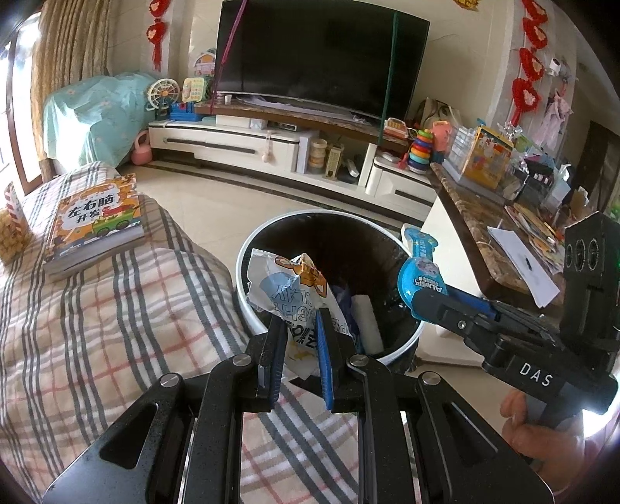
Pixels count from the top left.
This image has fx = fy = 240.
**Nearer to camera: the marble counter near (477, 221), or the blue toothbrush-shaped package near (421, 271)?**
blue toothbrush-shaped package

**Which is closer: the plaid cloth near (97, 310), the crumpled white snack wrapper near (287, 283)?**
crumpled white snack wrapper

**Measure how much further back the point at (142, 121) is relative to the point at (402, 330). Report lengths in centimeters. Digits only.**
102.9

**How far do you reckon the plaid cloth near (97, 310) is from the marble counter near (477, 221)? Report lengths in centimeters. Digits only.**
79.0

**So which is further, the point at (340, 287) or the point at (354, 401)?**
point at (340, 287)

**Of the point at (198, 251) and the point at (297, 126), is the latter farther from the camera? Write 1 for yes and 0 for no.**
1

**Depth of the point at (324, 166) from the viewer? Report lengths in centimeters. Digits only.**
129.6

